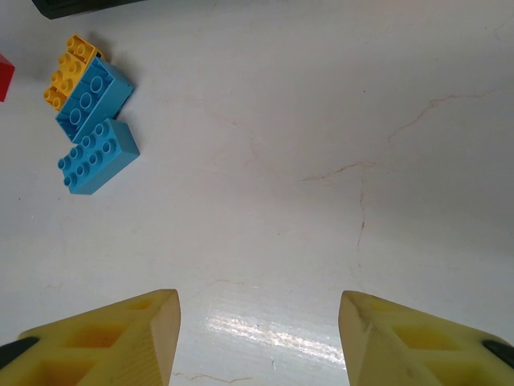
length (the blue brick @ [104, 152]): 7.0 cm
the blue brick @ [104, 152] width across: 3.6 cm
